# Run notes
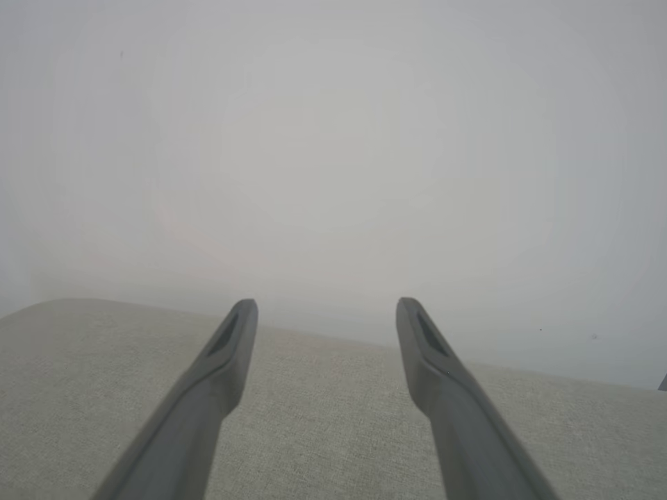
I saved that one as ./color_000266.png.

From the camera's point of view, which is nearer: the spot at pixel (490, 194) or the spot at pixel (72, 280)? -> Between the spot at pixel (490, 194) and the spot at pixel (72, 280), the one that comes first in depth is the spot at pixel (490, 194).
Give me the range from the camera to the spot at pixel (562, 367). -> From the viewpoint of this photo, the spot at pixel (562, 367) is 0.48 m away.
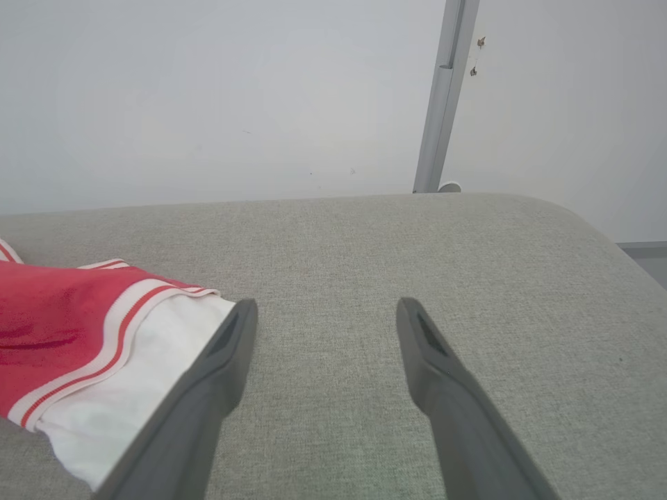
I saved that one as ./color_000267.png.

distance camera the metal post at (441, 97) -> The camera is separated from the metal post at (441, 97) by 0.54 m.
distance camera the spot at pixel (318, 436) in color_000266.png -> The spot at pixel (318, 436) in color_000266.png sits 0.29 m from the camera.
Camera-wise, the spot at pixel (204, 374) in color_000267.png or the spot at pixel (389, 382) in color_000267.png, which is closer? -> Of the spot at pixel (204, 374) in color_000267.png and the spot at pixel (389, 382) in color_000267.png, nearest the camera position is the spot at pixel (204, 374) in color_000267.png.
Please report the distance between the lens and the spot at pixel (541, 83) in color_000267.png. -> From where the picture was taken, the spot at pixel (541, 83) in color_000267.png is about 0.55 m away.
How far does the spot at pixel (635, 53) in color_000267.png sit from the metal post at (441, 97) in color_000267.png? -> Between the metal post at (441, 97) in color_000267.png and the spot at pixel (635, 53) in color_000267.png, the distance is 0.32 m.
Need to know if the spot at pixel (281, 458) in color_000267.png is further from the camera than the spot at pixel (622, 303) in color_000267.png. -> No.
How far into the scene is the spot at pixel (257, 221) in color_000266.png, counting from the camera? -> The camera's distance to the spot at pixel (257, 221) in color_000266.png comes out to 0.52 m.
